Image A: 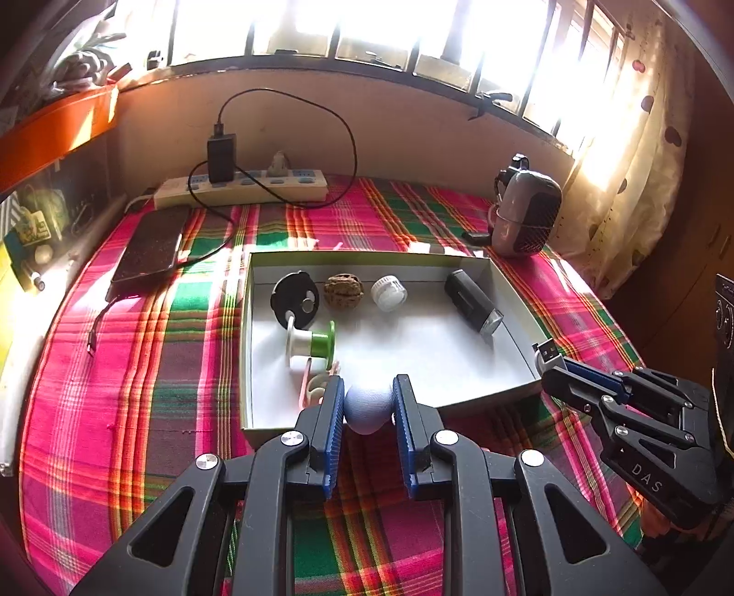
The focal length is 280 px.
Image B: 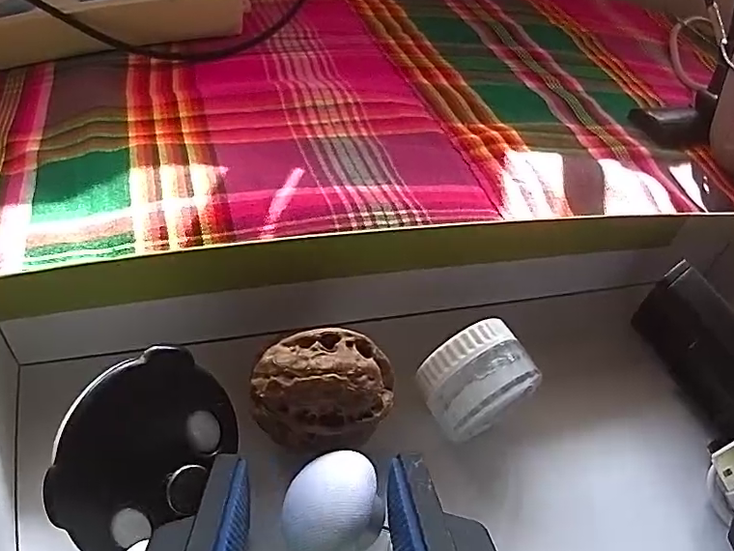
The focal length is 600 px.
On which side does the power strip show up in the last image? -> left
